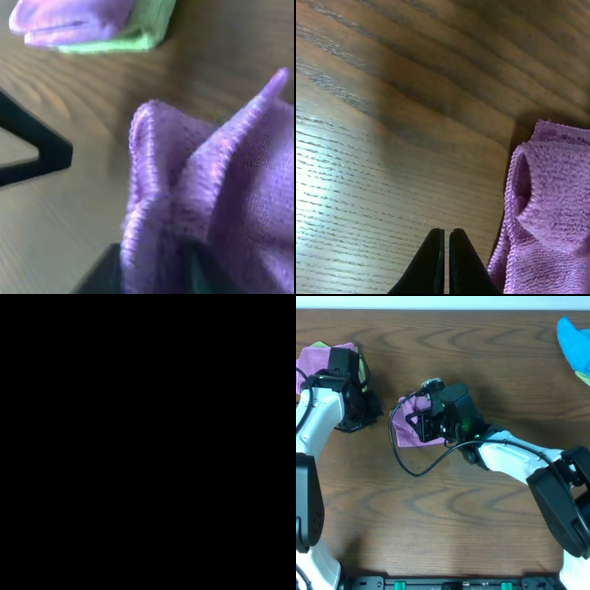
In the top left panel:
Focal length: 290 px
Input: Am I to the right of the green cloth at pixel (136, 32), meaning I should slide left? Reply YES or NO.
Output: YES.
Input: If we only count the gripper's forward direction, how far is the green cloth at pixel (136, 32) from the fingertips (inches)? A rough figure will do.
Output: Approximately 7 in.
